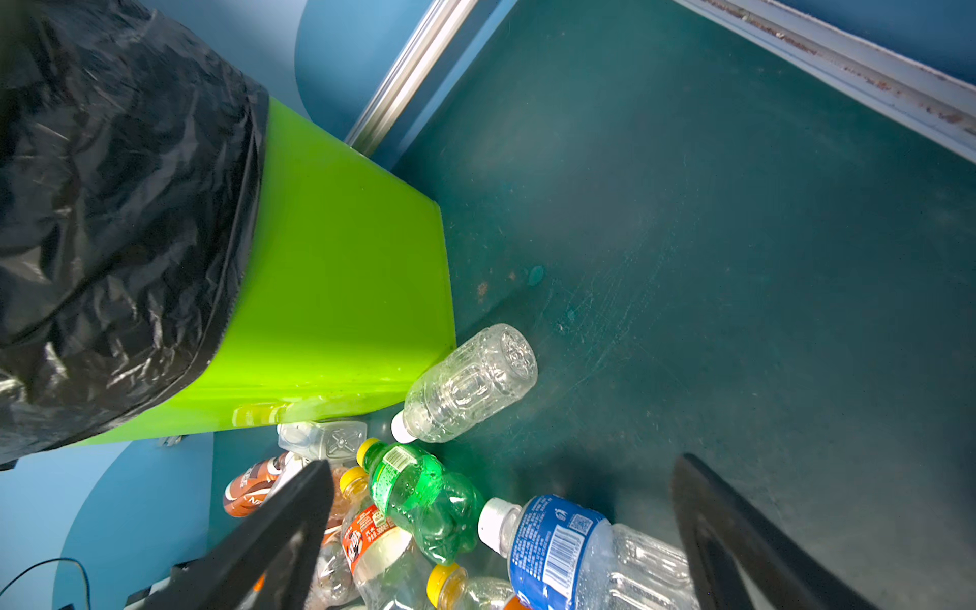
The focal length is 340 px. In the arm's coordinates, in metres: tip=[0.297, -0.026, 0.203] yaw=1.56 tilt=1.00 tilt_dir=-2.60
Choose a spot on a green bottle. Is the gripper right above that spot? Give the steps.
Green bottle: at (425, 496)
Where the gripper would land: (664, 431)
Gap right in the picture ≈ -0.193 m
Gap up in the picture ≈ -0.053 m
Picture right, in the arm's axes = (cos(yaw), sin(yaw)) = (cos(1.56), sin(1.56)) = (0.011, 1.000)
Picture up, in the arm's axes = (-sin(yaw), cos(yaw)) = (-1.000, 0.011)
Move = gap right × picture right + gap up × picture up = -0.193 × (0.011, 1.000) + (-0.053) × (-1.000, 0.011) = (0.051, -0.194) m
New position = tip + move = (0.297, -0.026) + (0.051, -0.194) = (0.348, -0.220) m
Distance to move = √(0.051² + (-0.194)²) = 0.201 m
Lined up (within 0.02 m)? 0.201 ≥ 0.02, so no
